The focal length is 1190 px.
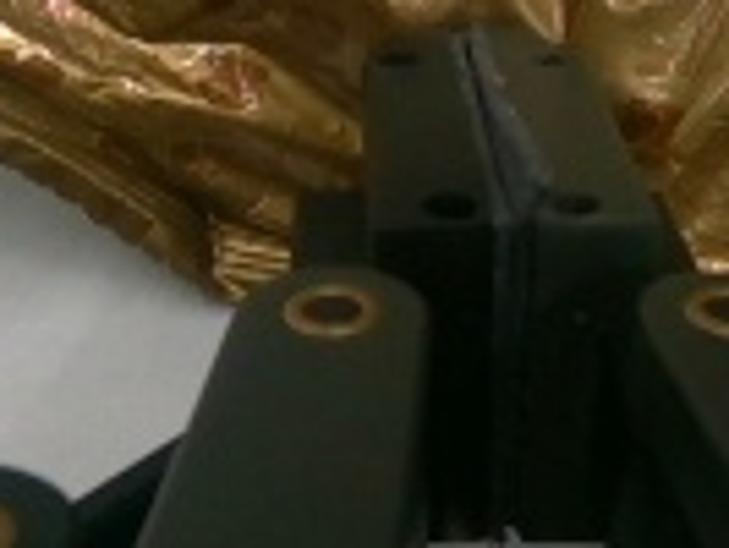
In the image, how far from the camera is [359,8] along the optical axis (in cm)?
9.7

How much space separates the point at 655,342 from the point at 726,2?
0.039m

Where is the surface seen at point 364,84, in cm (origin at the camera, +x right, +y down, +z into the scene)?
(0.0, -1.5, 9.4)

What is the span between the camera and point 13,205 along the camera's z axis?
114 mm

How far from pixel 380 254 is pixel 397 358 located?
0.011 m

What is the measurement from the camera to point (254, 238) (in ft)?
0.328

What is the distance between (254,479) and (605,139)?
38 millimetres

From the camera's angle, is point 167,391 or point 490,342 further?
point 167,391

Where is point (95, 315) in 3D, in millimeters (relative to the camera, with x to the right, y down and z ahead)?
(-24, 4, 109)

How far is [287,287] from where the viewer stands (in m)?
0.077

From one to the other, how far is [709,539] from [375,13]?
0.052 metres

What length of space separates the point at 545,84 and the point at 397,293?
0.025 meters

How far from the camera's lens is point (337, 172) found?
0.322 feet

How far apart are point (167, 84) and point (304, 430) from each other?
0.132 ft

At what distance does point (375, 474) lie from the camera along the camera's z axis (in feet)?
0.203

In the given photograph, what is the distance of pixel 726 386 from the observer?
0.218 feet

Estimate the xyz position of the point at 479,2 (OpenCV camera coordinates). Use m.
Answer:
(0.010, -0.023, 0.098)

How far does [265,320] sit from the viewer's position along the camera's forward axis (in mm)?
74

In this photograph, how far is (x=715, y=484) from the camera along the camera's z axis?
0.207 feet
